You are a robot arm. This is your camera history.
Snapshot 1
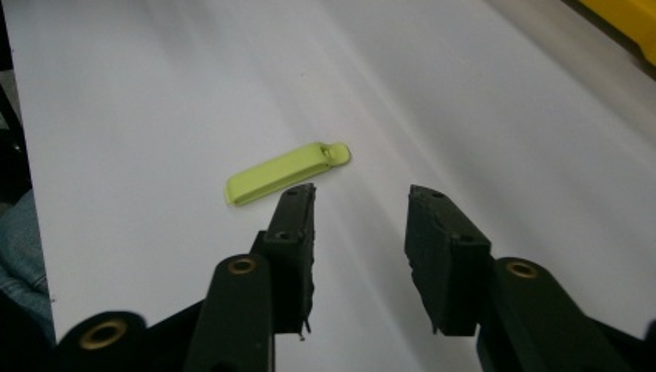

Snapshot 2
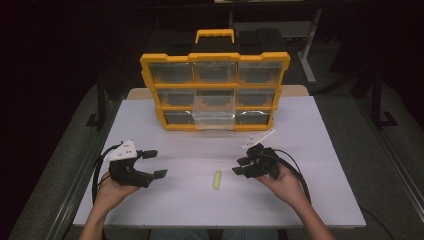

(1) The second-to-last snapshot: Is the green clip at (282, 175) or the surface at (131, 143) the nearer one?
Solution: the green clip at (282, 175)
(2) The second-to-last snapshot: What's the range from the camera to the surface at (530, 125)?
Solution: ~0.176 m
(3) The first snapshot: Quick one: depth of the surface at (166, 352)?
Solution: ~0.061 m
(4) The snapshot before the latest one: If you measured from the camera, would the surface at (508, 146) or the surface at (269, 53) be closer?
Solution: the surface at (508, 146)
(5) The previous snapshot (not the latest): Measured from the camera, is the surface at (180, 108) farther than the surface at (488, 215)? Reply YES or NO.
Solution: YES
